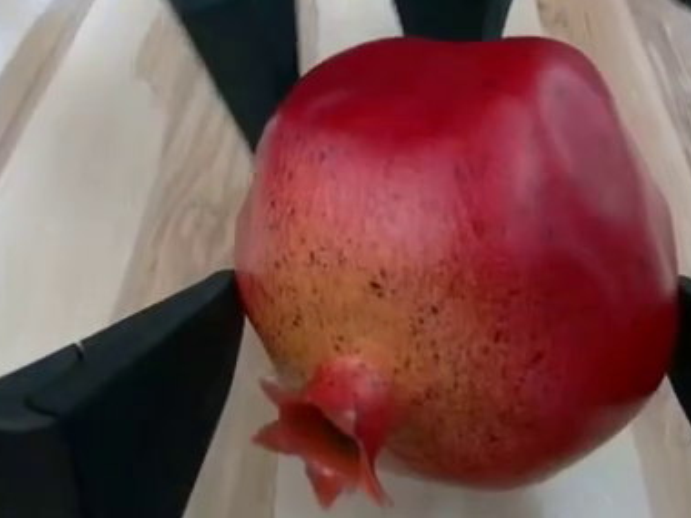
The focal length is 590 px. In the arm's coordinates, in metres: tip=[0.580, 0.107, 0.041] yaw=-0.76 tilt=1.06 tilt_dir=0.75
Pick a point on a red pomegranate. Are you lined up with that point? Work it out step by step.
Red pomegranate: pixel (459, 257)
Spot straight below the gripper: (452, 298)
Offset right in the image ≈ -0.005 m
Offset up in the image ≈ -0.012 m (as if seen from straight overhead; perspective puts the point's pixel above the landing spot)
Image right, in the arm's axes = (cos(yaw), sin(yaw)) = (cos(-0.76), sin(-0.76)) = (0.725, -0.689)
Image up, in the arm's axes = (-sin(yaw), cos(yaw)) = (0.689, 0.725)
Move = offset right × image right + offset up × image up = -0.005 × (0.725, -0.689) + (-0.012) × (0.689, 0.725) = (-0.012, -0.005) m
Target = tip + move = (0.580, 0.107) + (-0.012, -0.005) = (0.568, 0.102) m
Distance to move = √((-0.012)² + (-0.005)²) = 0.013 m
Lined up (within 0.02 m)? 0.013 < 0.02, so yes
